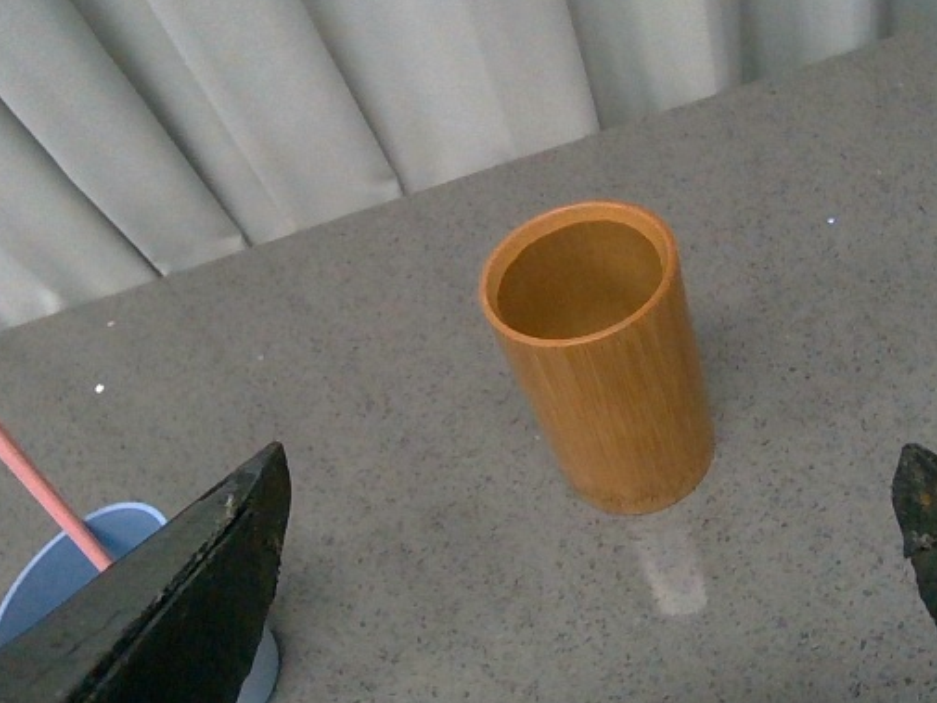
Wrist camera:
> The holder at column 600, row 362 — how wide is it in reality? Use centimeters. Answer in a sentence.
To grasp the holder at column 600, row 362, the gripper must open about 7.6 cm.
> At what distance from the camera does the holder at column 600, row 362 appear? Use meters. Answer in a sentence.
The holder at column 600, row 362 has a depth from the camera of 0.283 m.
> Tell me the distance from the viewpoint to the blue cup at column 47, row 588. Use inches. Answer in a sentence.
Seen from the camera, the blue cup at column 47, row 588 lies at a depth of 11.9 in.
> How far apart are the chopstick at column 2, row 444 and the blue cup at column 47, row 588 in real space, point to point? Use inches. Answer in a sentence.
Between the chopstick at column 2, row 444 and the blue cup at column 47, row 588, the distance is 2.5 in.
